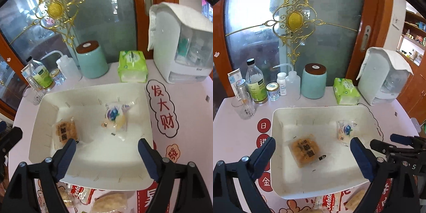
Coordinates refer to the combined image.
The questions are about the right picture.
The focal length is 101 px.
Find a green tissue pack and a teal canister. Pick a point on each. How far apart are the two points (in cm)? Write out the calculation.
Green tissue pack: at (346, 91), depth: about 40.9 cm
Teal canister: at (314, 82), depth: about 38.7 cm
Difference across the image: about 14.5 cm
Depth difference = 40.9 - 38.7 = 2.2 cm
Total distance = sqrt(difference across the image^2 + depth difference^2) = sqrt(14.5^2 + 2.2^2) = 14.7 cm
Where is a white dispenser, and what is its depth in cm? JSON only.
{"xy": [383, 77], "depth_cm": 32.8}
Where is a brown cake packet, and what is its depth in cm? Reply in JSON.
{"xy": [306, 150], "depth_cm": 25.9}
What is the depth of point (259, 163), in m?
0.068
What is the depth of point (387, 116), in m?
0.435
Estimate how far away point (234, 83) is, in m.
0.350
